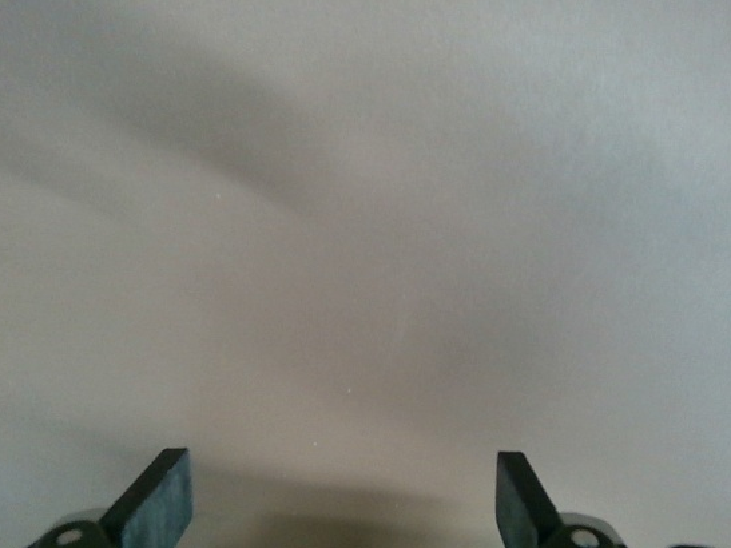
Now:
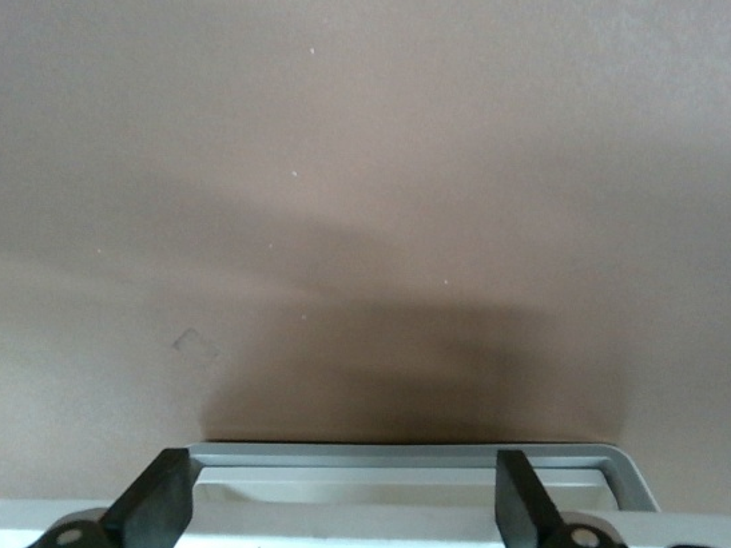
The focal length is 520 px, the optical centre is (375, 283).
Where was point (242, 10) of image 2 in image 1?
[310, 366]
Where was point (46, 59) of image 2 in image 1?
[156, 365]
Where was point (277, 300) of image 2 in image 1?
[278, 504]
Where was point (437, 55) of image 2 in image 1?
[427, 406]
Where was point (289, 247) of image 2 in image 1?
[297, 479]
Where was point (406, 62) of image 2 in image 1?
[407, 406]
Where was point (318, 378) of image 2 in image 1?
[292, 546]
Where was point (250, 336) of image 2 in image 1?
[250, 520]
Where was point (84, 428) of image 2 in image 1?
out of view
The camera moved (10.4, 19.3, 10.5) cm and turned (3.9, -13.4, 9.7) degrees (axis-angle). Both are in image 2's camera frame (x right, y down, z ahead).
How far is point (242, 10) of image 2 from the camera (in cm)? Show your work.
Match in image 1: (310, 366)
Lens distortion: small
With the camera's turn undone = (310, 366) rotated by (-3.9, 13.4, -9.7) degrees = (450, 402)
Parallax in y = 402 − 10 = 392 px
Pixels from centre = 402 − 283 = 119 px
Depth = (focal length × move down − pixels from centre × move ahead) ÷ parallax = (520 × 19.3 − 119 × 10.5) ÷ 392 = (10036 − 1249.5) ÷ 392 = 8786.5 ÷ 392 = 22.4 cm
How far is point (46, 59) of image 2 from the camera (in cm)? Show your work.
Match in image 1: (156, 365)
Lens distortion: small
With the camera's turn undone = (156, 365) rotated by (-3.9, 13.4, -9.7) degrees = (305, 420)
Parallax in y = 420 − 59 = 361 px
Pixels from centre = 420 − 283 = 137 px
Depth = (focal length × move down − pixels from centre × move ahead) ÷ parallax = (520 × 19.3 − 137 × 10.5) ÷ 361 = (10036 − 1438.5) ÷ 361 = 8597.5 ÷ 361 = 23.8 cm
